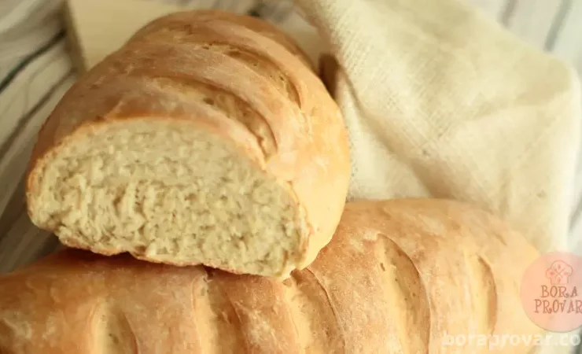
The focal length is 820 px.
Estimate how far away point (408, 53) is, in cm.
40.0
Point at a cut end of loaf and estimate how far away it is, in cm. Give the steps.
Location: (167, 199)
Opposite edges: (32, 171), (306, 230)
Size in pixels = sqrt((306 - 32)**2 + (230 - 171)**2) = 280 px
Real size ~ 10.4 cm
Depth = focal length * real size / size in pixels = 820 * 10.4 / 280 = 30.5 cm
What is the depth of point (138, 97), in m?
0.299
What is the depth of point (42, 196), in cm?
30.3
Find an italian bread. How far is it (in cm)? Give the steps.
Location: (197, 149)
Opposite edges: (31, 159), (348, 142)
Size in pixels = sqrt((348 - 31)**2 + (159 - 142)**2) = 317 px
Real size ~ 11.9 cm
Depth = focal length * real size / size in pixels = 820 * 11.9 / 317 = 30.8 cm
